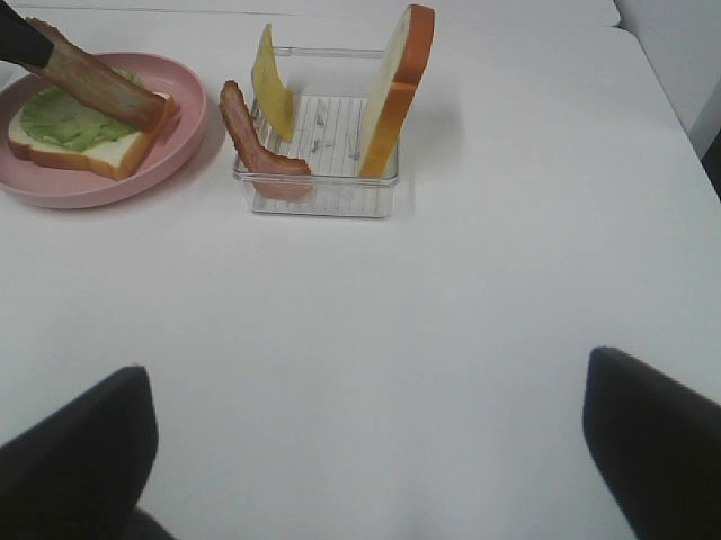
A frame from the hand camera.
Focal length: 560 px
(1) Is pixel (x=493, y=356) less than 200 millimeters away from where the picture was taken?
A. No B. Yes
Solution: A. No
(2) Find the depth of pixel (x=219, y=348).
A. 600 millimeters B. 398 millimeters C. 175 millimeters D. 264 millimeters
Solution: B. 398 millimeters
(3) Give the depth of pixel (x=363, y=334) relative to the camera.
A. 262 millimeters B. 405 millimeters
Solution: B. 405 millimeters
